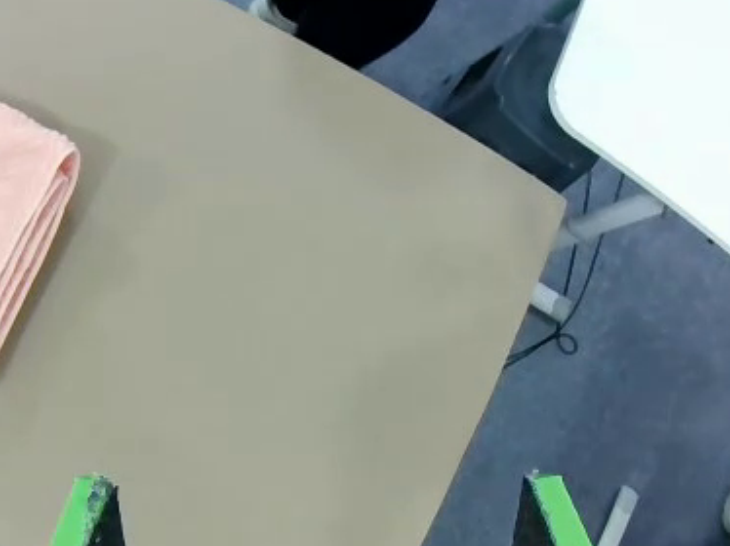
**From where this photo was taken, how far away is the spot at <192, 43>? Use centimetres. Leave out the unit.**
69.1

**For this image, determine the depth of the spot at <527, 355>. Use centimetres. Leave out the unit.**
176.7

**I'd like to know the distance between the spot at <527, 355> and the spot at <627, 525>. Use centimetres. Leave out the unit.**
57.8

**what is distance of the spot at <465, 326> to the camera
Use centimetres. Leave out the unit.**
72.7

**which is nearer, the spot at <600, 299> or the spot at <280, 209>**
spot at <280, 209>

